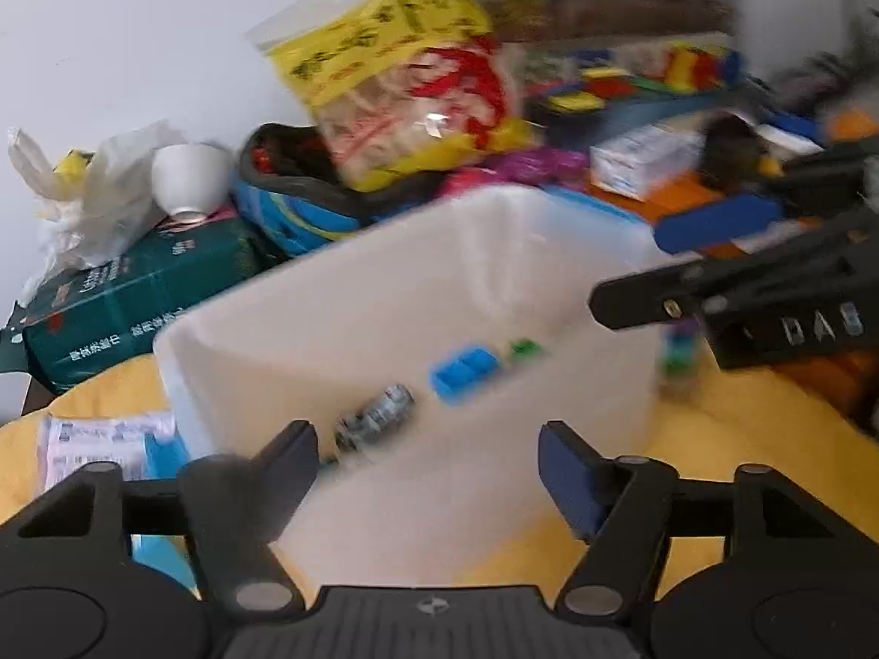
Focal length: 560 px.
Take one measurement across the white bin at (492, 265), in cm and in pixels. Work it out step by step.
Actual size ≈ 20.0 cm
Edges: (370, 231), (511, 537)
Size in pixels = √((511 - 370)² + (537 - 231)²) = 337 px
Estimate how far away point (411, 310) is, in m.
0.376
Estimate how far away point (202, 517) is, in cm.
7.8
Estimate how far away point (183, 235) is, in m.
0.530
